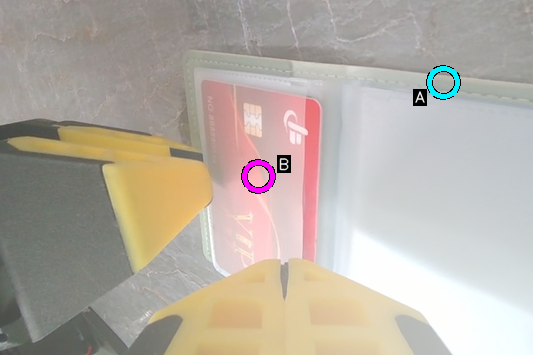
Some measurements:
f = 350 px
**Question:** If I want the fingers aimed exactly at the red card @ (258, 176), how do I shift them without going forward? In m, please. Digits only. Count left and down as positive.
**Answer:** (0.011, -0.009)

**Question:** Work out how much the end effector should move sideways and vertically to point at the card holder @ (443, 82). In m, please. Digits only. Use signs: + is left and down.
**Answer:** (-0.039, -0.049)

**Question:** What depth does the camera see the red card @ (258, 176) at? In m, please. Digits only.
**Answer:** 0.123

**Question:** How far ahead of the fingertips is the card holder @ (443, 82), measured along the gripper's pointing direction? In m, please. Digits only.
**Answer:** 0.017

